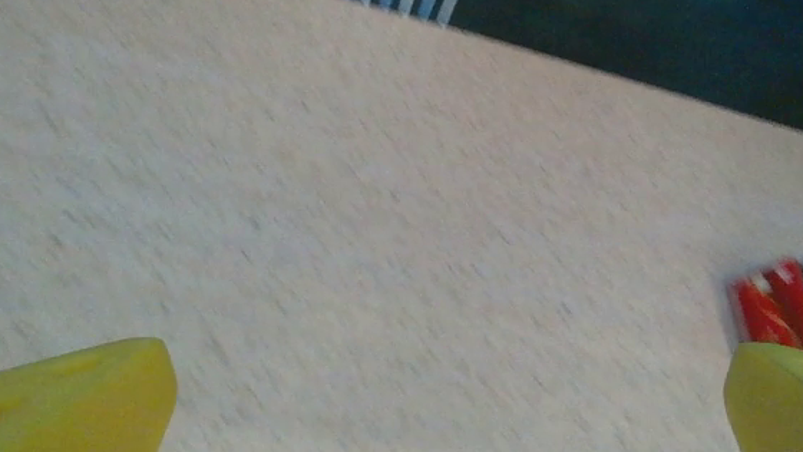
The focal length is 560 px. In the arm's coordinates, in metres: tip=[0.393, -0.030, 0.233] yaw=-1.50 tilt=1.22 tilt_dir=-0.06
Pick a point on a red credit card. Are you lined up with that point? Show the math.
Red credit card: at (775, 306)
Where the gripper would land, going straight down: below the picture
Error right in the picture ≈ 0.316 m
Error up in the picture ≈ 0.157 m
Picture right, in the arm's axes = (cos(yaw), sin(yaw)) = (cos(-1.50), sin(-1.50)) = (0.071, -0.997)
Picture up, in the arm's axes = (-sin(yaw), cos(yaw)) = (0.997, 0.071)
Move = error right * picture right + error up * picture up = 0.316 * (0.071, -0.997) + 0.157 * (0.997, 0.071) = (0.179, -0.304) m
Target = tip + move = (0.393, -0.030) + (0.179, -0.304) = (0.572, -0.334) m
Length of the move = sqrt(0.179^2 + (-0.304)^2) = 0.353 m
Lined up (within 0.02 m)? 0.353 >= 0.02, so no
